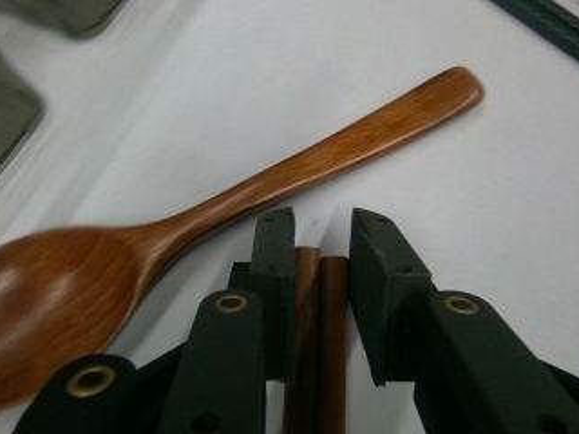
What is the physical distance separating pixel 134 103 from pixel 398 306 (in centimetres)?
11.3

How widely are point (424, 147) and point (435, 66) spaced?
0.111 feet

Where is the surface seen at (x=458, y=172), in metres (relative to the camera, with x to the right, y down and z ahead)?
(0.053, -0.014, 0.123)

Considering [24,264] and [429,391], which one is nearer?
[429,391]

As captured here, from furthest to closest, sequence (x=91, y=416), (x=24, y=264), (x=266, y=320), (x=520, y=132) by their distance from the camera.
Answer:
(x=520, y=132)
(x=24, y=264)
(x=266, y=320)
(x=91, y=416)

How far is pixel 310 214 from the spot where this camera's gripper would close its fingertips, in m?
0.011

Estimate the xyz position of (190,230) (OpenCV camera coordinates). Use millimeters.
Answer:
(-27, 4, 109)

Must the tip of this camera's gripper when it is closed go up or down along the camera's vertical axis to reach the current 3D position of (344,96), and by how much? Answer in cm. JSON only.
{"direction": "up", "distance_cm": 4.8}

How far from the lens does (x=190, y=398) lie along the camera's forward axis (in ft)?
0.160

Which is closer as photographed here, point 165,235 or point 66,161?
point 165,235

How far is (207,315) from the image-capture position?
6.5 centimetres

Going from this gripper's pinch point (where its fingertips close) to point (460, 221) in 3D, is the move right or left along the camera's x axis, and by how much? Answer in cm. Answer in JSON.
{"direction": "right", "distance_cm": 4.1}

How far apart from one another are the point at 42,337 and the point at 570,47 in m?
0.187

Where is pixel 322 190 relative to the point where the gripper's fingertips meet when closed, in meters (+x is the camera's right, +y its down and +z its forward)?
(0.001, -0.015, 0.010)

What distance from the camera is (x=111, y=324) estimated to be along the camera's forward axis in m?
0.101

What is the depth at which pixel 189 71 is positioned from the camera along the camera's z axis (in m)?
0.140

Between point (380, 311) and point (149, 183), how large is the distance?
0.085 metres

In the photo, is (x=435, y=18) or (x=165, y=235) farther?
(x=435, y=18)

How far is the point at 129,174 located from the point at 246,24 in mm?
72

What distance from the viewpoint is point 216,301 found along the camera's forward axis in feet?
0.226

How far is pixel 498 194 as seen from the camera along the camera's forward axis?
0.393 feet

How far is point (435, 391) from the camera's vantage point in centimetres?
6.7

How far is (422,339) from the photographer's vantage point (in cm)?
7.1

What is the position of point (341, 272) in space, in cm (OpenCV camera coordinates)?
(1.2, 1.3, 9.3)

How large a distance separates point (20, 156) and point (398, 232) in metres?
0.125

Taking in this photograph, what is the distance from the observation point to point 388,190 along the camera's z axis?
0.122m

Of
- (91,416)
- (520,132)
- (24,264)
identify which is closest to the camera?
(91,416)
